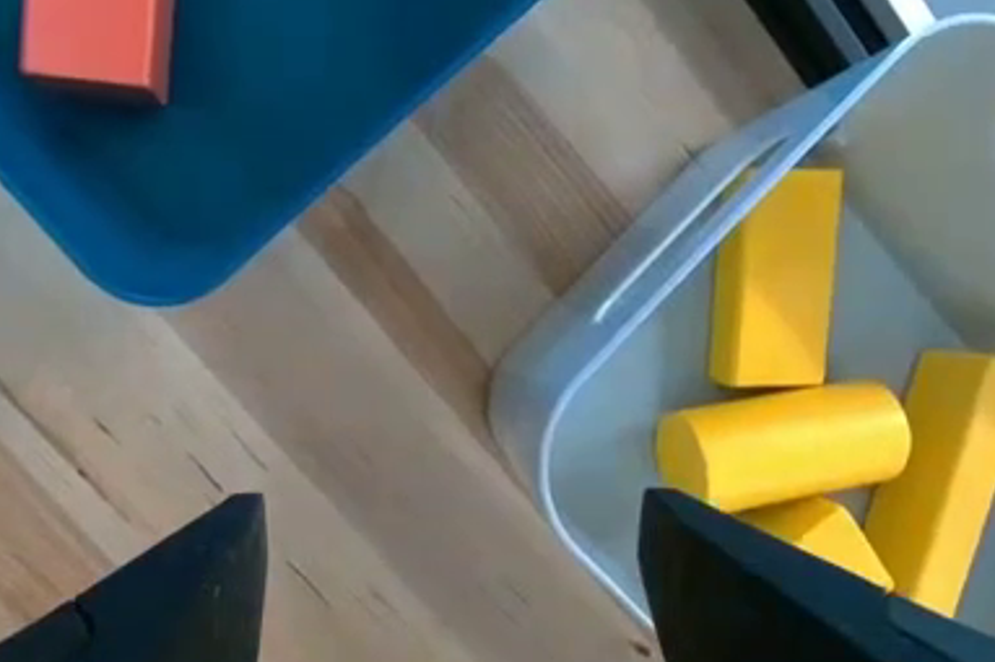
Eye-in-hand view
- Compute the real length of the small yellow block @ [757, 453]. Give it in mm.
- about 67 mm
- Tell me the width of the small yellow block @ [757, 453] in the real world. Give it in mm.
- about 29 mm
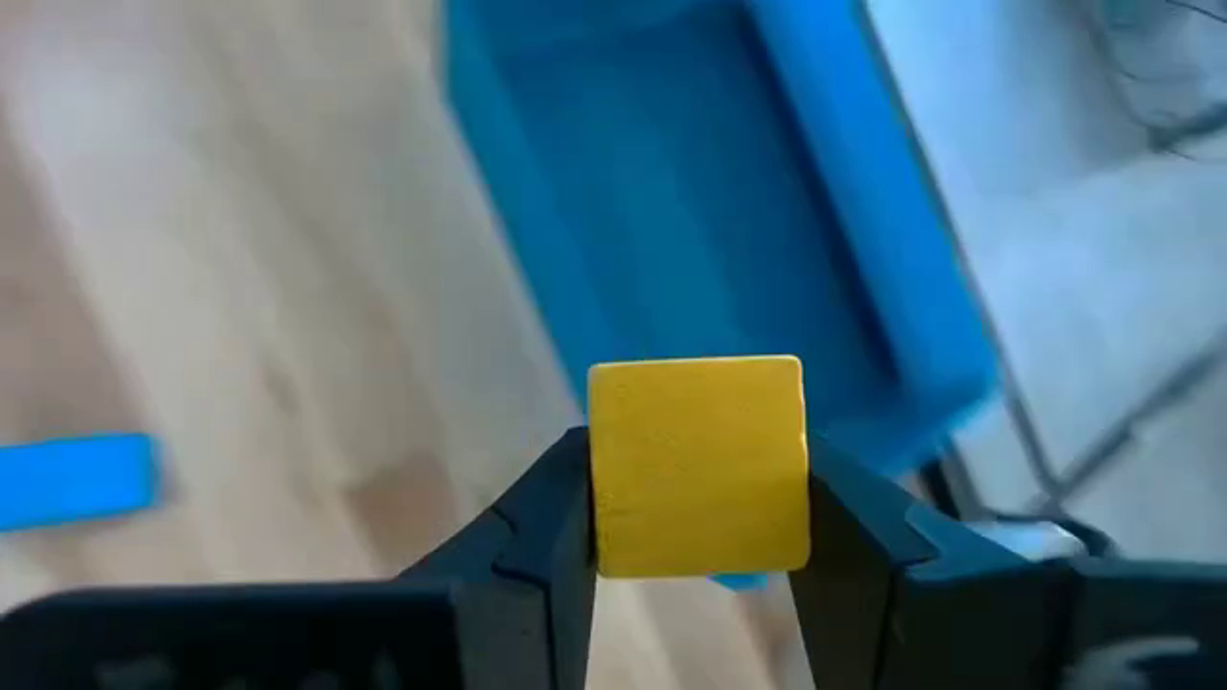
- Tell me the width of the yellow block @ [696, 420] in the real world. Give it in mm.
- about 30 mm
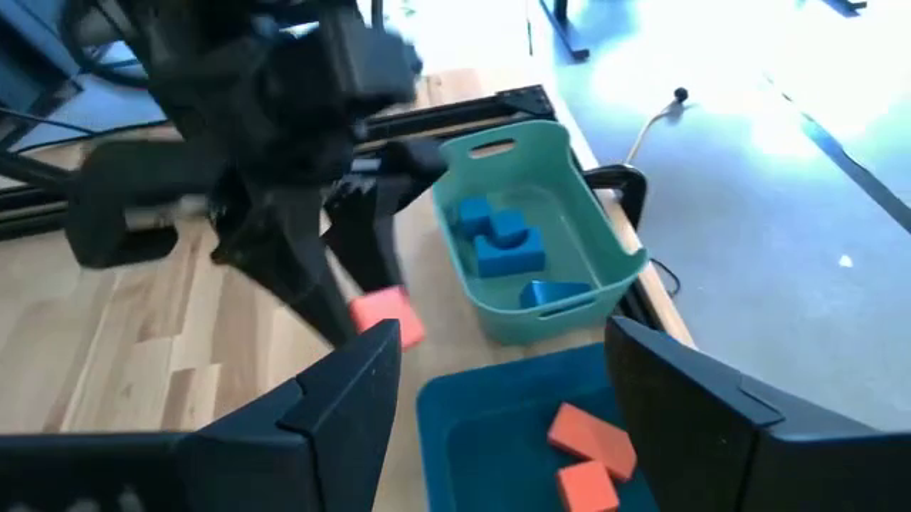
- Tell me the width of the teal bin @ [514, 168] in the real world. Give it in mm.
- about 148 mm
